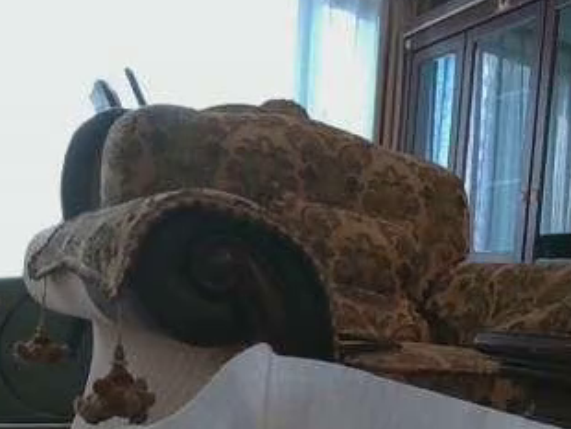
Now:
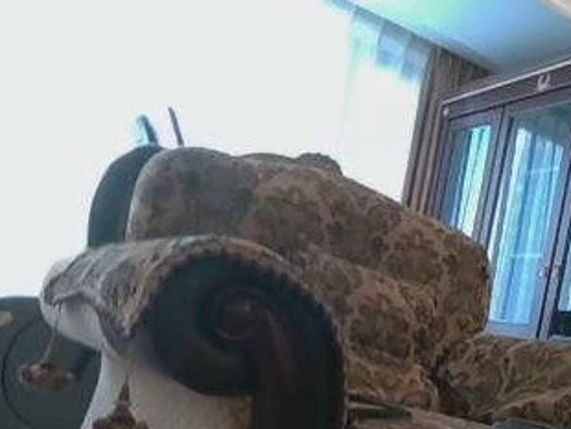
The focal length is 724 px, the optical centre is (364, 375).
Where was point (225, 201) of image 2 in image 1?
[195, 157]
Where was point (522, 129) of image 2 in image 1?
[487, 53]
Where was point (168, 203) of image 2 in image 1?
[138, 165]
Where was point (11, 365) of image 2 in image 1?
[5, 347]
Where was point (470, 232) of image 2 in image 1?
[445, 164]
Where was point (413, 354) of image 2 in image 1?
[399, 290]
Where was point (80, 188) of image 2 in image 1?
[48, 164]
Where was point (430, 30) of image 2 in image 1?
out of view
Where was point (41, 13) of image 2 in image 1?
out of view
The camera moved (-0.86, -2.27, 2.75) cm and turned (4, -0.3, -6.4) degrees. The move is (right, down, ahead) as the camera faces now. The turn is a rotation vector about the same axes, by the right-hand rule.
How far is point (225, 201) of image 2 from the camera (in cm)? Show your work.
In image 1: (195, 157)
Lens distortion: small
Corrected for the turn = (195, 157) rotated by (-4, 0.3, 6.4) degrees = (224, 194)
Parallax in y = 194 − 201 = -7 px, too small to triangulate
Depth ≈ 158.7 cm
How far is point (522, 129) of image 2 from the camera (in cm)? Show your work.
In image 1: (487, 53)
Lens distortion: small
Corrected for the turn = (487, 53) rotated by (-4, 0.3, 6.4) degrees = (519, 127)
Parallax in x = 519 − 522 = -3 px, too small to triangulate
Depth ≈ 346.9 cm
